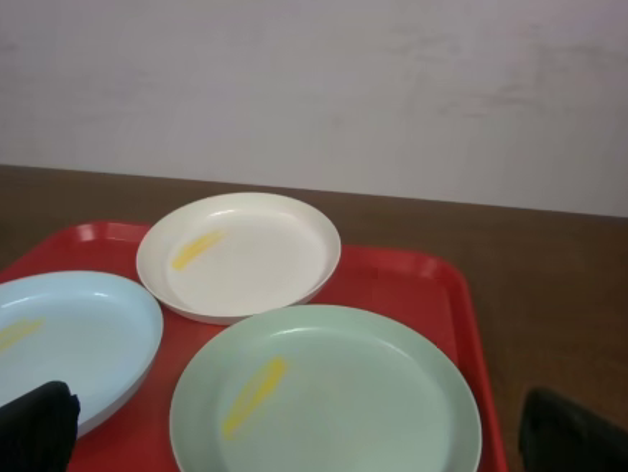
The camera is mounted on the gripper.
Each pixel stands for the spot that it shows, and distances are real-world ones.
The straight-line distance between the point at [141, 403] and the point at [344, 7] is 45.6 cm.
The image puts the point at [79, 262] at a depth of 45.1 cm.
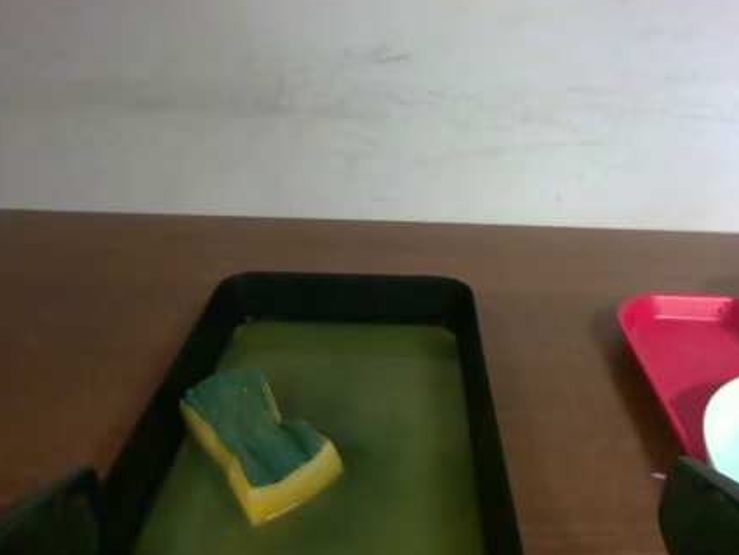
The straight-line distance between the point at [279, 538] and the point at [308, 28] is 44.9 cm.
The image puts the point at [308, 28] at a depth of 53.9 cm.
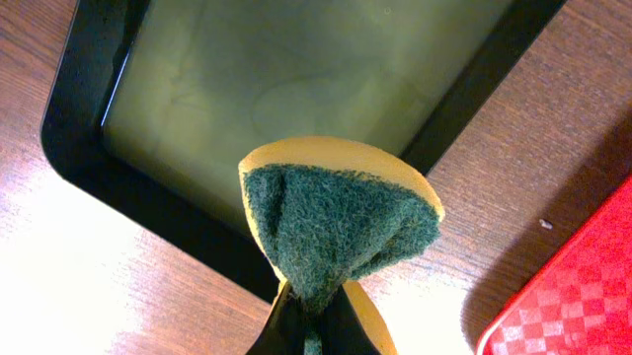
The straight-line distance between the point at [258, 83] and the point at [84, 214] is 17.1 cm.
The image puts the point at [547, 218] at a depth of 19.7 cm.
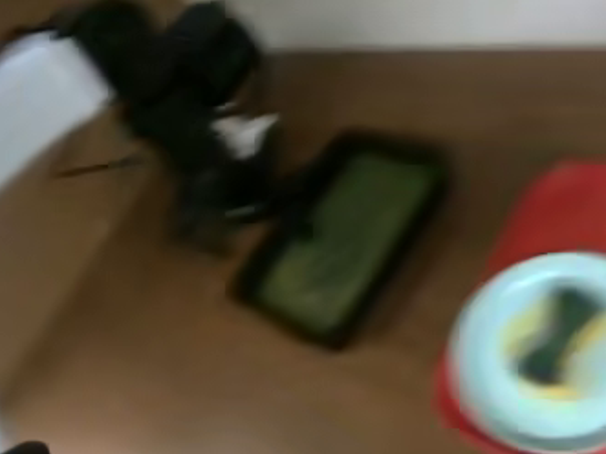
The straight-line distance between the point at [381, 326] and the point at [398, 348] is 3.6 cm.
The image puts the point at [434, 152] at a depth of 72.0 cm.
